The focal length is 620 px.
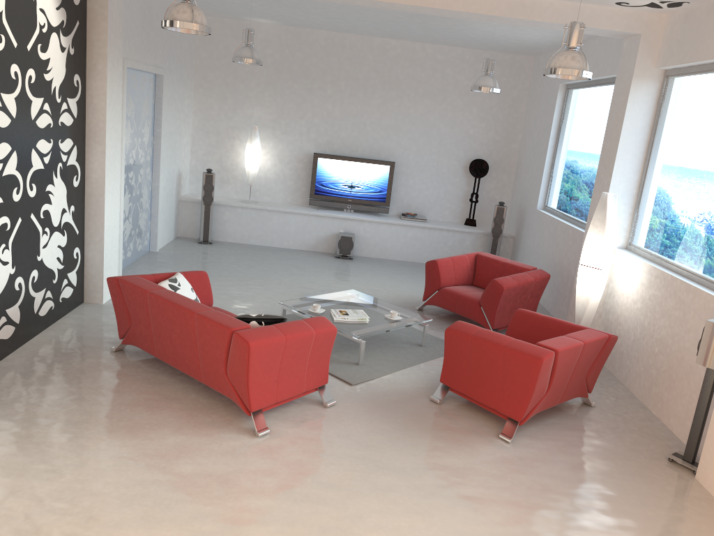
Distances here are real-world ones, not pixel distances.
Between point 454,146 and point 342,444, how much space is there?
717cm

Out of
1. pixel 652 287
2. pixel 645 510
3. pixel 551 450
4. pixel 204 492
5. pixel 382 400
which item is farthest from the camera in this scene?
pixel 652 287

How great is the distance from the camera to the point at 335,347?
6.07m

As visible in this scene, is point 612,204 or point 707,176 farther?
point 612,204

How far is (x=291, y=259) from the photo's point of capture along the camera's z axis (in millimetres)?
9485

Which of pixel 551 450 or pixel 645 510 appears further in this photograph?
pixel 551 450

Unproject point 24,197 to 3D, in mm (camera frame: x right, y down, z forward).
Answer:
(-2725, -574, 5061)

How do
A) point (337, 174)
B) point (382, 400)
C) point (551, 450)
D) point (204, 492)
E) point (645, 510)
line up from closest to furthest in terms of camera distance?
1. point (204, 492)
2. point (645, 510)
3. point (551, 450)
4. point (382, 400)
5. point (337, 174)

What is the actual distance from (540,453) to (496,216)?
577 centimetres

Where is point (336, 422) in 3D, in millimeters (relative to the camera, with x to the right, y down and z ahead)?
(-153, 1150, 4606)

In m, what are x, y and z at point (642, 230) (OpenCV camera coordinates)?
(2.87, -0.38, 6.22)

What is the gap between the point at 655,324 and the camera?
5539 millimetres

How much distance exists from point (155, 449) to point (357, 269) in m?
5.60

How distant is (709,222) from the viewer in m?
5.12

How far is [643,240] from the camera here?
618cm

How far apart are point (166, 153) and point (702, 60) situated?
6.81m

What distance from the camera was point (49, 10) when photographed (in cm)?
514

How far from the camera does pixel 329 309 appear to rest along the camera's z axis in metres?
6.29

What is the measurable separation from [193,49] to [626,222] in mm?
7087

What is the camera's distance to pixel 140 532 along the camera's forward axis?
3.21m

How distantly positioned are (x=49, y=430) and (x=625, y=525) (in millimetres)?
3692

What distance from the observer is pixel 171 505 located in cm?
345

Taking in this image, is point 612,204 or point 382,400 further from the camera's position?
point 612,204
